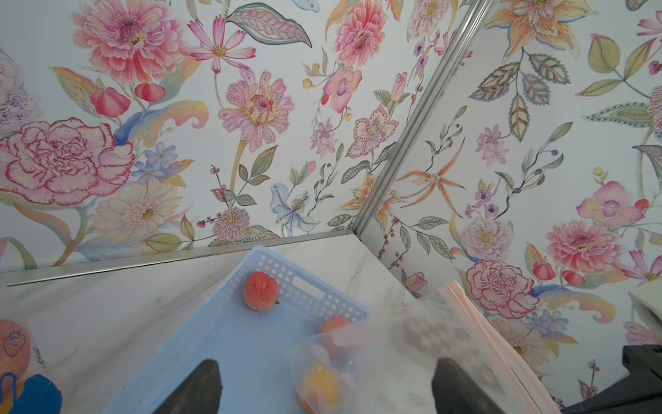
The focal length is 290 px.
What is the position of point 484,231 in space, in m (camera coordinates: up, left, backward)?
(-0.060, -0.396, -0.759)

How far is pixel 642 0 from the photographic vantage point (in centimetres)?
56.4

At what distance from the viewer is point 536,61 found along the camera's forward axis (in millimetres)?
682

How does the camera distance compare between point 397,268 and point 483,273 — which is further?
point 397,268

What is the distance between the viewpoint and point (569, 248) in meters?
0.643

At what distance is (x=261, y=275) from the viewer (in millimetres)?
527

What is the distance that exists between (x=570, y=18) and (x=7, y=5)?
3.066 ft

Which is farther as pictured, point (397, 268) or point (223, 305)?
point (397, 268)

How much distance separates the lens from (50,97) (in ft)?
1.179

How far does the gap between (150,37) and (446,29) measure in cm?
67.7

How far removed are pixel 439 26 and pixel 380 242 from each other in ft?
1.920

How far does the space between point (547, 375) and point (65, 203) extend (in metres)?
0.988

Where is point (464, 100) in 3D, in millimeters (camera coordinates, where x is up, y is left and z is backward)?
(267, -356, -792)

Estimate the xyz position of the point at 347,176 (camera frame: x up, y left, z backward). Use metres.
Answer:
(0.081, -0.048, -0.850)

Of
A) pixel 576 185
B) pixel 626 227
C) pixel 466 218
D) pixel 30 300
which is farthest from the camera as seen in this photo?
pixel 466 218

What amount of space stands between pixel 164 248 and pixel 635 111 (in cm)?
95.3

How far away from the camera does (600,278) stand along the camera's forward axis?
2.000ft

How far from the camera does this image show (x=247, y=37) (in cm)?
47.3

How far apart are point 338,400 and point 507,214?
1.903 feet

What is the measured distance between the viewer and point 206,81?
471 mm

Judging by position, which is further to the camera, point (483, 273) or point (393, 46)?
point (483, 273)

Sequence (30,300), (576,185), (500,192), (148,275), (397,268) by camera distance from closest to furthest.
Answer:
1. (30,300)
2. (148,275)
3. (576,185)
4. (500,192)
5. (397,268)

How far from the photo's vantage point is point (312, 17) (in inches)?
20.60
